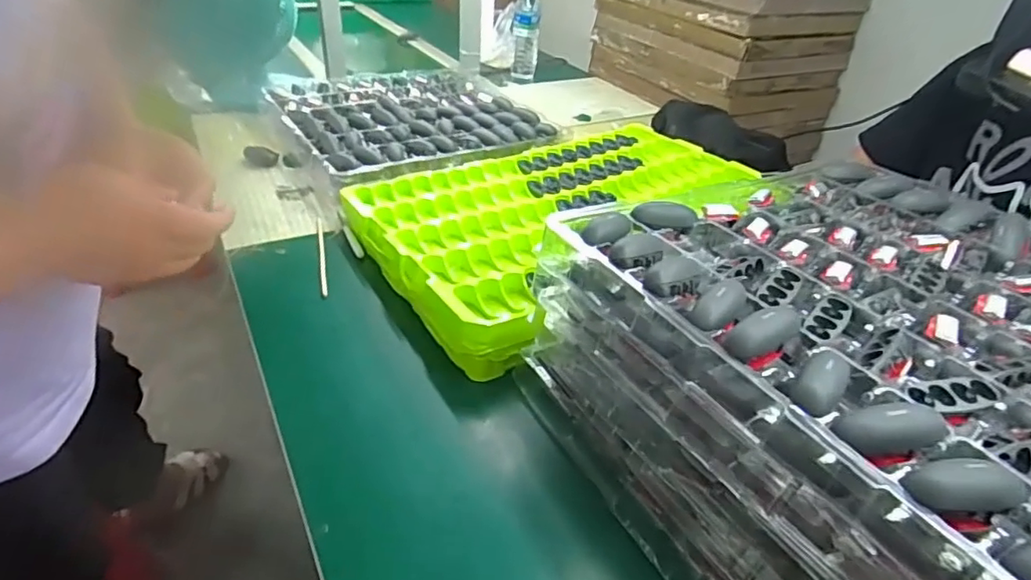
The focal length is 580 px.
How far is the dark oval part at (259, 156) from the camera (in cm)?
95.5
